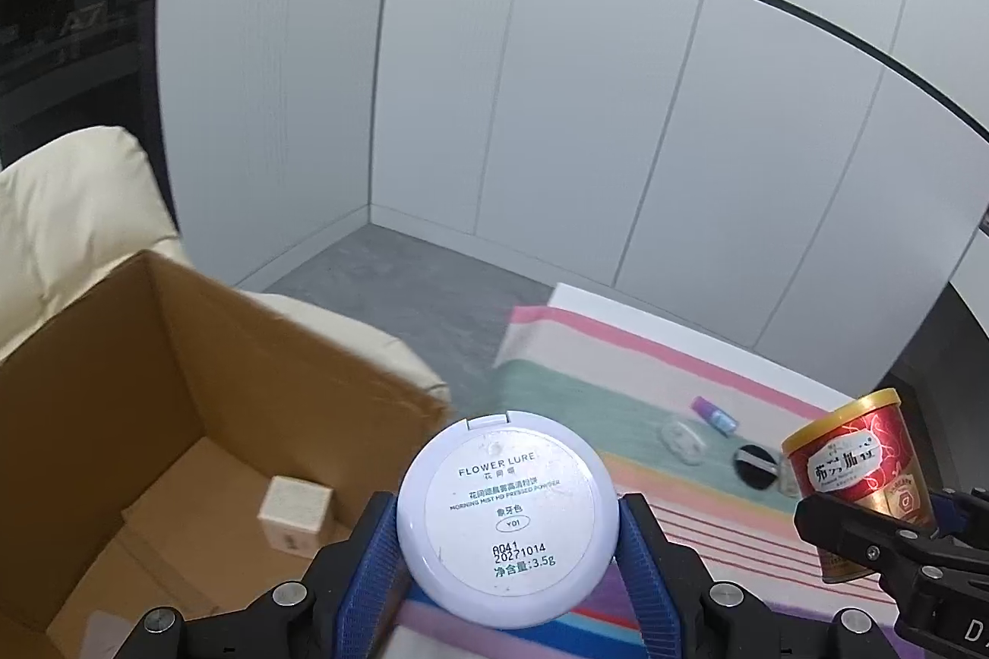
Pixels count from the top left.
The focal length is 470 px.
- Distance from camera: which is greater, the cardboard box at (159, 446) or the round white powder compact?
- The cardboard box lies farther out.
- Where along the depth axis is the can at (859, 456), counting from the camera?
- Roughly 129 millimetres from the viewpoint.
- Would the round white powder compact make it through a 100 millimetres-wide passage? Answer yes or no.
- Yes.
